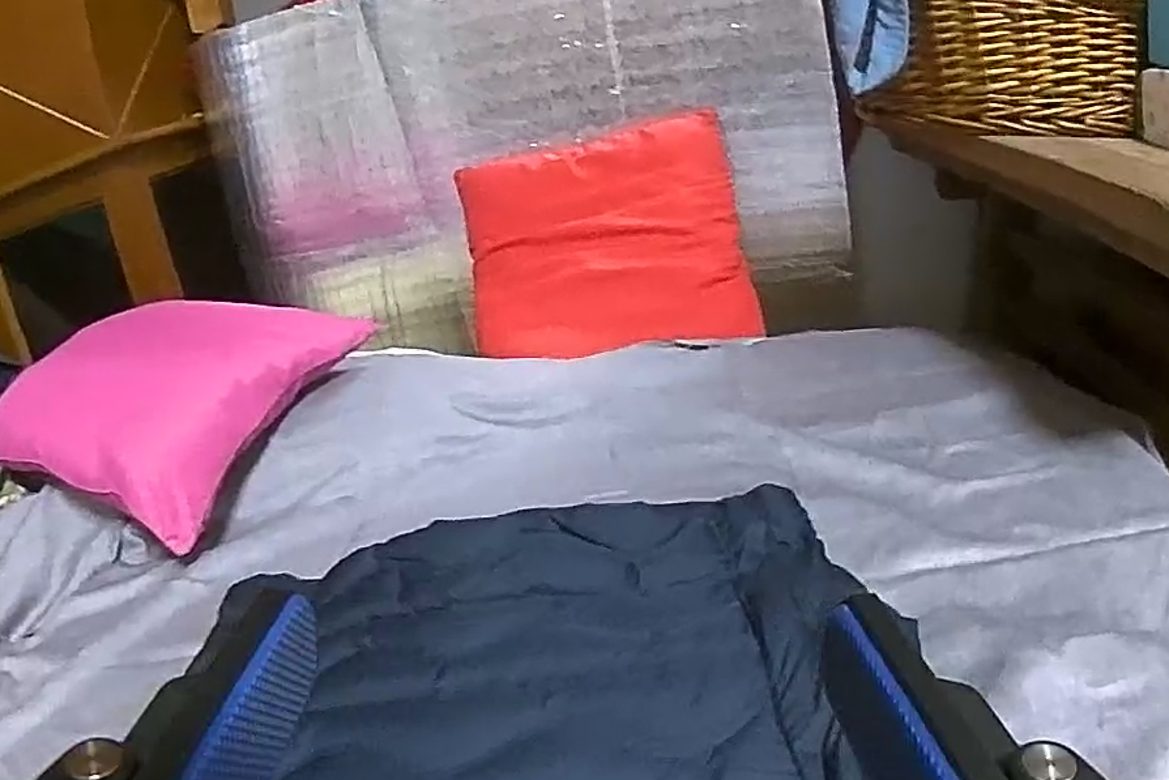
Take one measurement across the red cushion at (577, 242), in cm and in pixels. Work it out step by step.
Actual size: about 38.3 cm
Edges: (474, 256), (736, 222)
Apparent size = sqrt((736 - 474)^2 + (256 - 222)^2) = 264 px
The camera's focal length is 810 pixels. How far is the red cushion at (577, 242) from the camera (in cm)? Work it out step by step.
Distance = focal length * actual size / apparent size = 810 * 38.3 / 264 = 117.5 cm
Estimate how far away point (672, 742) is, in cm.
38.9
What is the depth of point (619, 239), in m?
1.108
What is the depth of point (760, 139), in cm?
116.2
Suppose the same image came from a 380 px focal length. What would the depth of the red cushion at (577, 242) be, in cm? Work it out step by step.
Distance = focal length * actual size / apparent size = 380 * 38.3 / 264 = 55.1 cm
